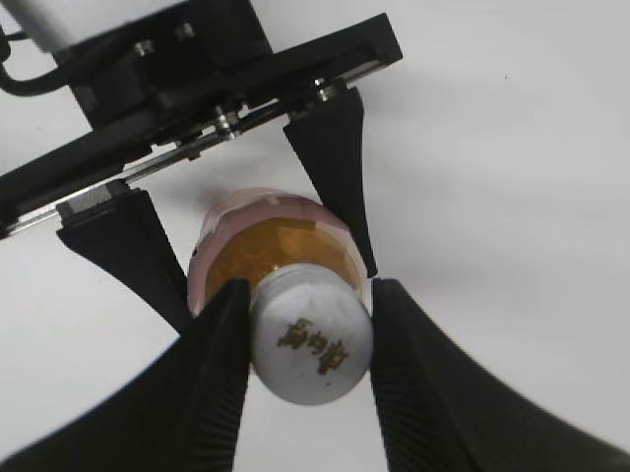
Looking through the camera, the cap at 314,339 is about 4.2 in away.
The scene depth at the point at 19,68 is 11.6 in.
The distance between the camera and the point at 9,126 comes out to 11.7 in.
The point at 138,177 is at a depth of 7.0 in.
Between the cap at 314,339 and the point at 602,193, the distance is 13.0 in.
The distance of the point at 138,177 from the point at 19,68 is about 7.2 in.
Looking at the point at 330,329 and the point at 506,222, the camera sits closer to the point at 330,329.
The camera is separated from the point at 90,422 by 2.6 in.
